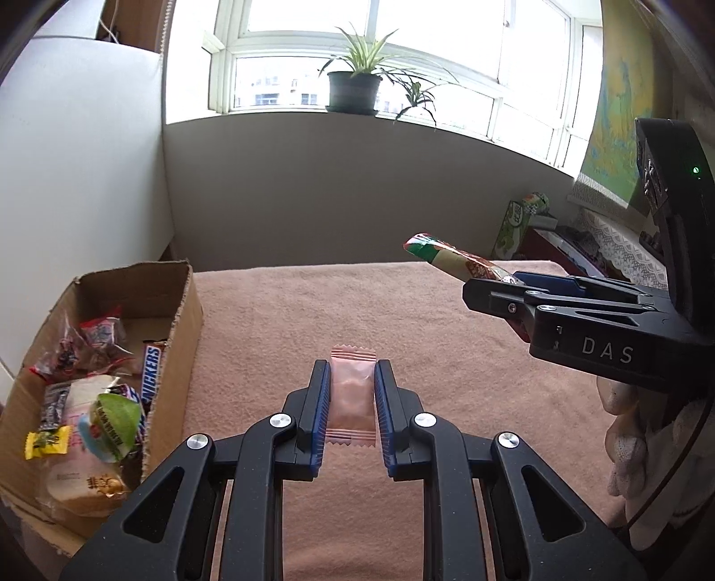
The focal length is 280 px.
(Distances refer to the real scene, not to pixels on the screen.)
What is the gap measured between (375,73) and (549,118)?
174.9 cm

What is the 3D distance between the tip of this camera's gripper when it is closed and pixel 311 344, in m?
0.12

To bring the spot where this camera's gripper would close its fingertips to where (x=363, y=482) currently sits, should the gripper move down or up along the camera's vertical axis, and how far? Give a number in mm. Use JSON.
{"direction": "down", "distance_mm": 88}

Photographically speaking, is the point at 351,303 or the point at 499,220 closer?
the point at 351,303

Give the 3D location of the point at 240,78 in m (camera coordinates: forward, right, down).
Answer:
(0.949, -0.552, -1.075)

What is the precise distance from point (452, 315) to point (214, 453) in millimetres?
283

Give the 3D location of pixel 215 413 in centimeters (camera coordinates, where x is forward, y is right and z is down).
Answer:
(17.7, -10.4, 8.8)

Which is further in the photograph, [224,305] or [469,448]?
[224,305]

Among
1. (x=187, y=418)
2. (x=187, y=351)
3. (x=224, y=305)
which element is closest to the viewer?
(x=187, y=418)

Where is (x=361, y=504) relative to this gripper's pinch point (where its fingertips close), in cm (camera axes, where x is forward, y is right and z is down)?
(0.9, 0.6, 9.7)

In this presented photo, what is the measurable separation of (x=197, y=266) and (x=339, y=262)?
0.44m

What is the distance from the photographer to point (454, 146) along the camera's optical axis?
0.68m

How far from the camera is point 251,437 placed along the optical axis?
69 mm

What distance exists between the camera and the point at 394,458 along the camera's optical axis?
6.8cm

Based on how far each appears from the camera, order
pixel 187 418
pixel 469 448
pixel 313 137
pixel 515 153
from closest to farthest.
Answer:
1. pixel 469 448
2. pixel 187 418
3. pixel 313 137
4. pixel 515 153

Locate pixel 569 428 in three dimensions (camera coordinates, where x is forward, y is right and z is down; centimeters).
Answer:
(18.0, 20.9, 12.7)

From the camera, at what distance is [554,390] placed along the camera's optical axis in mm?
218

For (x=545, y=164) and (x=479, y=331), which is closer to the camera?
(x=479, y=331)

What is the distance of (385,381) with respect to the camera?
104 mm

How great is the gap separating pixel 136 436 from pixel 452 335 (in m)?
0.29

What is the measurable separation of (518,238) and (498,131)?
3.531 feet

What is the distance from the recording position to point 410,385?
8.72 inches

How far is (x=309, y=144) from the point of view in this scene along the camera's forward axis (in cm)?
60.7

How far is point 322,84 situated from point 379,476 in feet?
4.96

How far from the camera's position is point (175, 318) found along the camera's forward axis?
16.5cm

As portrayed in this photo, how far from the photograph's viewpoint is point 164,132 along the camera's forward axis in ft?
1.55

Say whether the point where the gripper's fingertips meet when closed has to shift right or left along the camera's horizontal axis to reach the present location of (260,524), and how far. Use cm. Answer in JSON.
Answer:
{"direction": "left", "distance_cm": 1.9}
